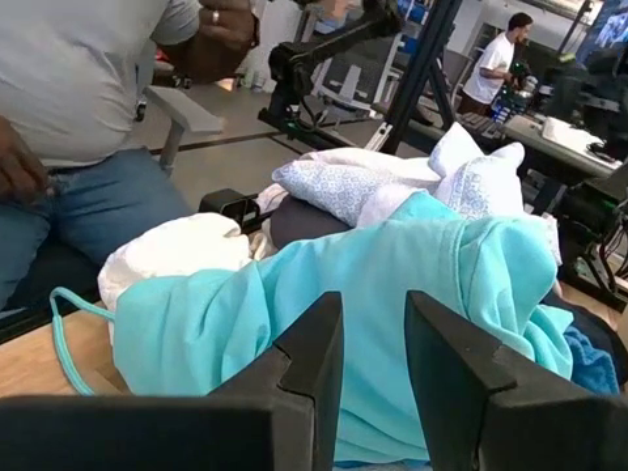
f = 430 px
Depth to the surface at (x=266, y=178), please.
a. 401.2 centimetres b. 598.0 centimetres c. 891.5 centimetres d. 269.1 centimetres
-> d
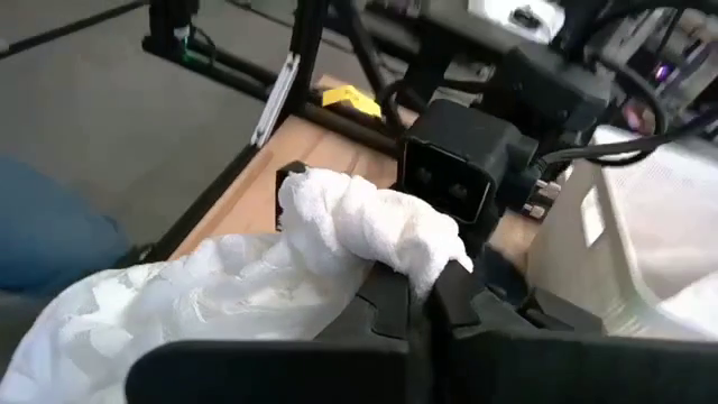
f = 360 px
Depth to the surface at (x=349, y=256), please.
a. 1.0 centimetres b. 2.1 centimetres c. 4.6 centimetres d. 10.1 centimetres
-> d
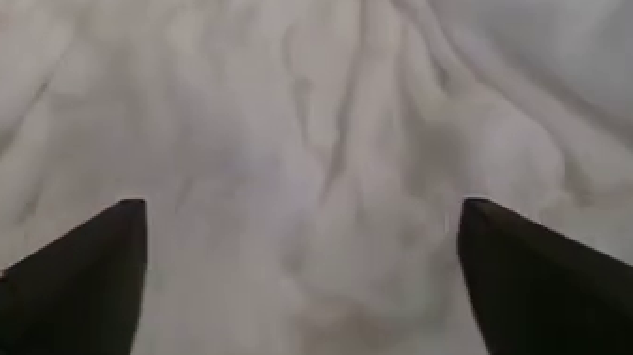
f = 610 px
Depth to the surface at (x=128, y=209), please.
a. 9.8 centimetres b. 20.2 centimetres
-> a
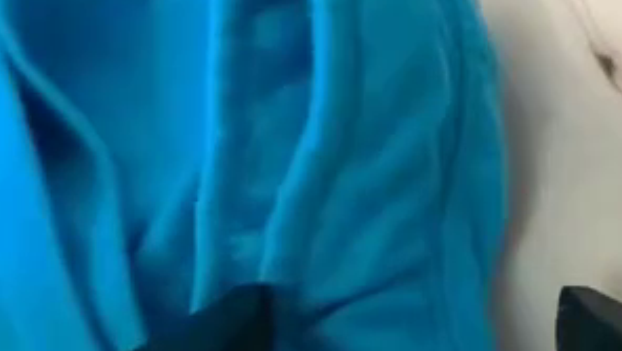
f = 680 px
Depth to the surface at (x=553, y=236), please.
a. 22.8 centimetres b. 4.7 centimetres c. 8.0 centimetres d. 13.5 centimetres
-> d
